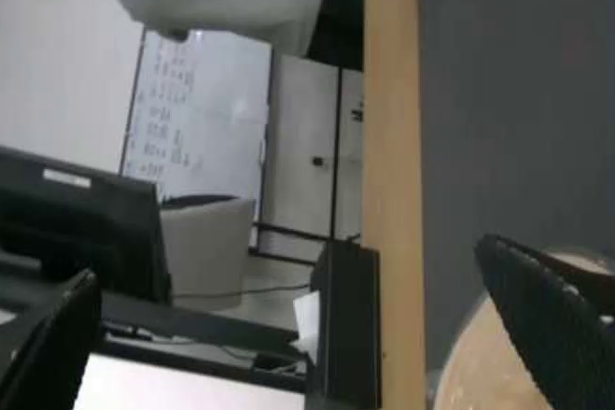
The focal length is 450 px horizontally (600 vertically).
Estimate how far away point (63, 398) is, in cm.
10.1
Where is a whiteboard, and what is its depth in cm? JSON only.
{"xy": [200, 110], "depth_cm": 296.1}
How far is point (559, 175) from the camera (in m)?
0.373
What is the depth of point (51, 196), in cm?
81.9
